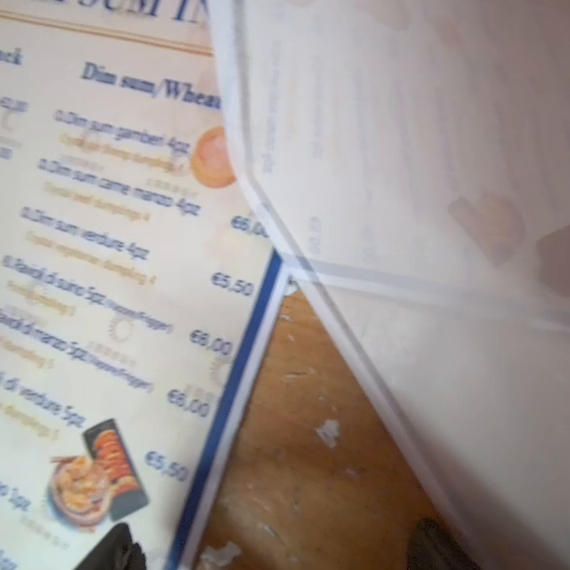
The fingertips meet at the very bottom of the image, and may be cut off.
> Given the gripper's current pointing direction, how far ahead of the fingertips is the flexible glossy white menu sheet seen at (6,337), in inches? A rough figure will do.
The flexible glossy white menu sheet seen at (6,337) is 2 inches ahead.
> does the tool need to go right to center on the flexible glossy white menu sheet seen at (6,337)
No.
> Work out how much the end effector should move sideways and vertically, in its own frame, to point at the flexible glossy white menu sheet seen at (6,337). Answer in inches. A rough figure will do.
Aligning the claw with the flexible glossy white menu sheet seen at (6,337) in the gripper's own frame takes 4 inches left and 1 inch up.
